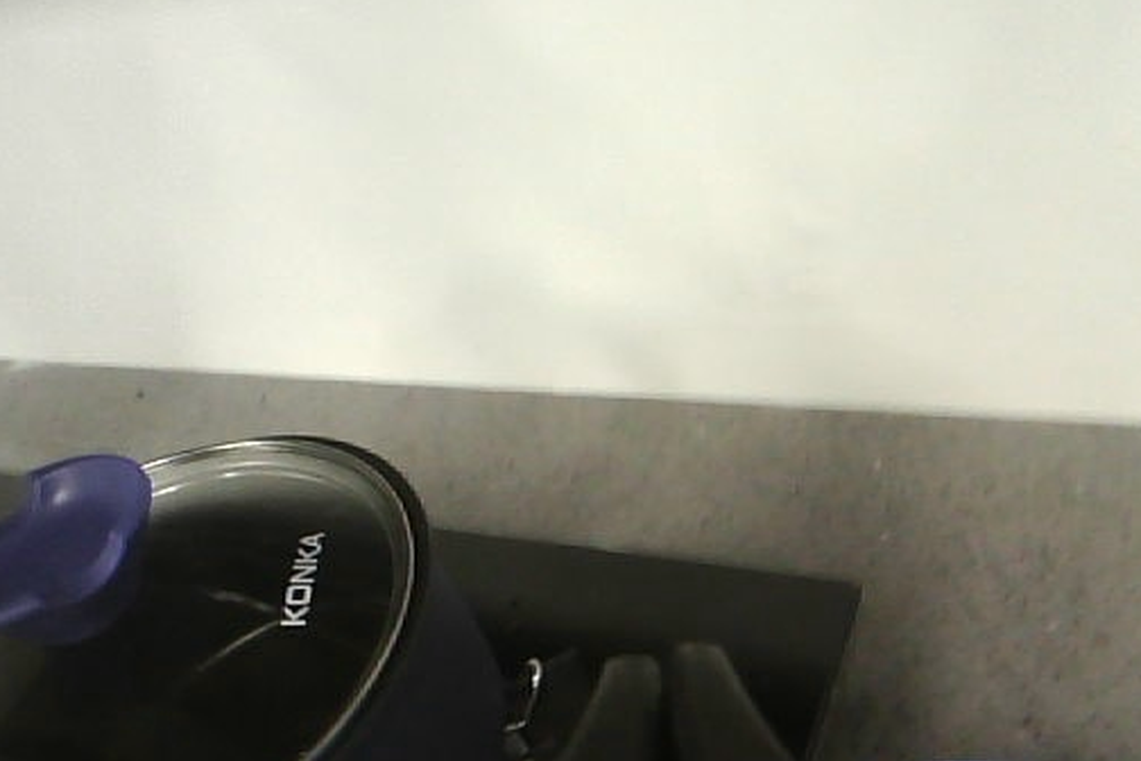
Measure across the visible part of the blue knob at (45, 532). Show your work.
Actual size ≈ 5.0 cm
Opposite edges: (45, 467), (45, 644)
Size in pixels = 644 − 467 = 177 px
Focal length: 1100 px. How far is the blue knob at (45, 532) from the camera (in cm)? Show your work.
Distance from the camera = focal length × actual size ÷ size in pixels = 1100 × 5.0 ÷ 177 = 31.1 cm
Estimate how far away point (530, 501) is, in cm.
54.3
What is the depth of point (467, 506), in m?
0.554
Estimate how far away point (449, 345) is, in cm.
59.8
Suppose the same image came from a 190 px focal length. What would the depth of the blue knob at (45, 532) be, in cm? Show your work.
Distance from the camera = focal length × actual size ÷ size in pixels = 190 × 5.0 ÷ 177 = 5.4 cm
